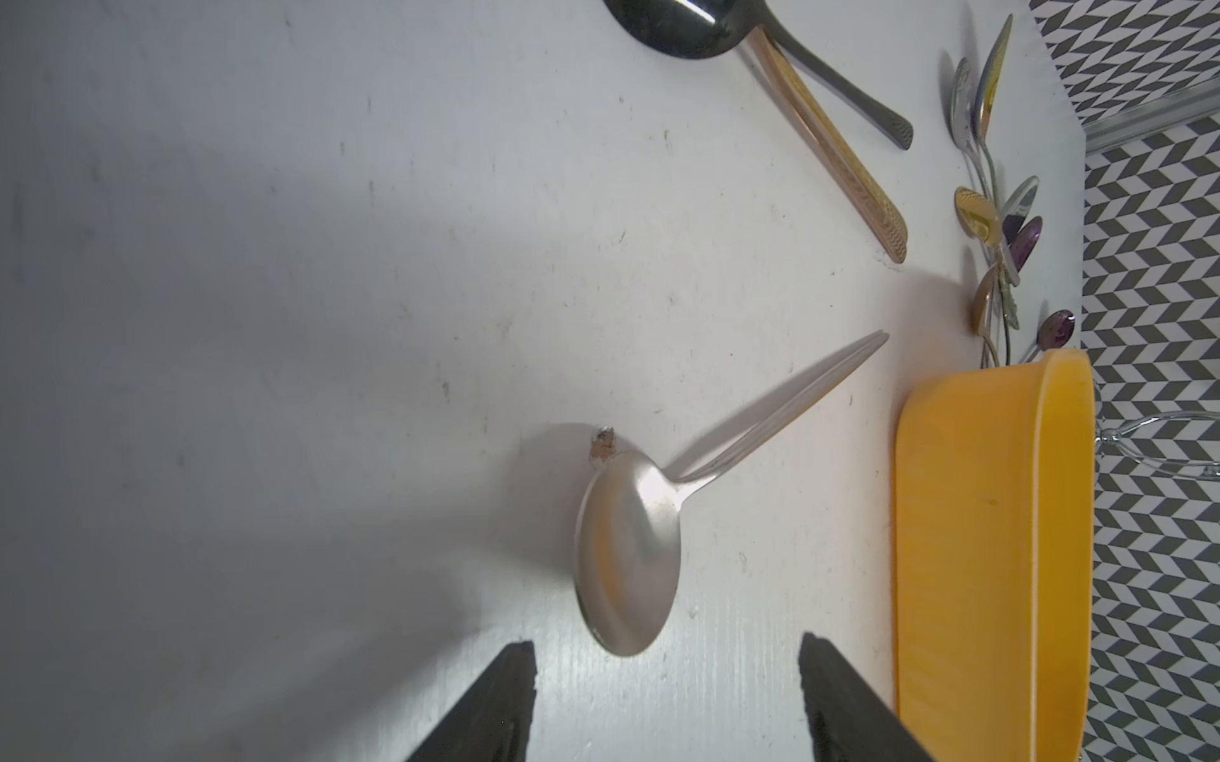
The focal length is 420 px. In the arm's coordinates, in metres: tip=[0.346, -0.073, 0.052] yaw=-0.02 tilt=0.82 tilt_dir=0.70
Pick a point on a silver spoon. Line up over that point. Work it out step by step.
Silver spoon: at (629, 538)
Spot straight below the gripper: (574, 600)
Error right in the image ≈ 0.016 m
Error up in the image ≈ 0.014 m
Image right, in the arm's axes = (cos(yaw), sin(yaw)) = (cos(-0.02), sin(-0.02)) = (1.000, -0.020)
Image up, in the arm's axes = (-sin(yaw), cos(yaw)) = (0.020, 1.000)
Move = error right × image right + error up × image up = 0.016 × (1.000, -0.020) + 0.014 × (0.020, 1.000) = (0.016, 0.014) m
Goal = tip + move = (0.346, -0.073) + (0.016, 0.014) = (0.362, -0.059) m
Distance to move = √(0.016² + 0.014²) = 0.021 m
Lined up before moving (within 0.02 m)? 0.021 ≥ 0.02, so no
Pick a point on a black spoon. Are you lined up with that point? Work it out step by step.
Black spoon: at (680, 27)
Spot straight below the gripper: (574, 600)
Error right in the image ≈ 0.034 m
Error up in the image ≈ 0.166 m
Image right, in the arm's axes = (cos(yaw), sin(yaw)) = (cos(-0.02), sin(-0.02)) = (1.000, -0.020)
Image up, in the arm's axes = (-sin(yaw), cos(yaw)) = (0.020, 1.000)
Move = error right × image right + error up × image up = 0.034 × (1.000, -0.020) + 0.166 × (0.020, 1.000) = (0.037, 0.165) m
Goal = tip + move = (0.346, -0.073) + (0.037, 0.165) = (0.383, 0.092) m
Distance to move = √(0.037² + 0.165²) = 0.169 m
Lined up (within 0.02 m)? 0.169 ≥ 0.02, so no
